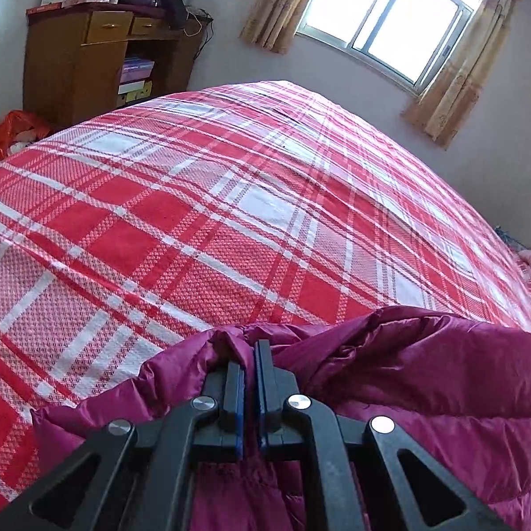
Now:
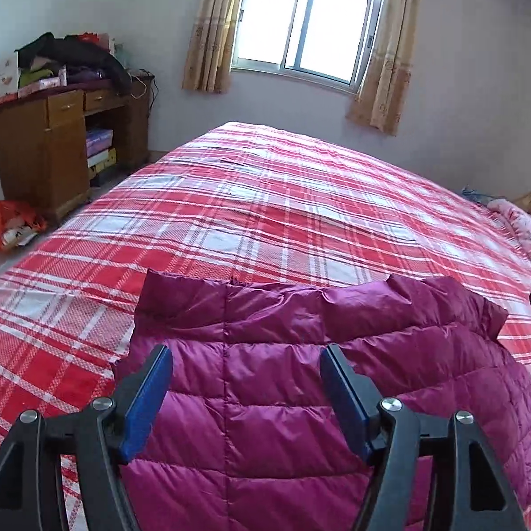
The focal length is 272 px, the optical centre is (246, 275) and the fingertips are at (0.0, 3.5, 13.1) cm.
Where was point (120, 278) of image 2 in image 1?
[93, 227]
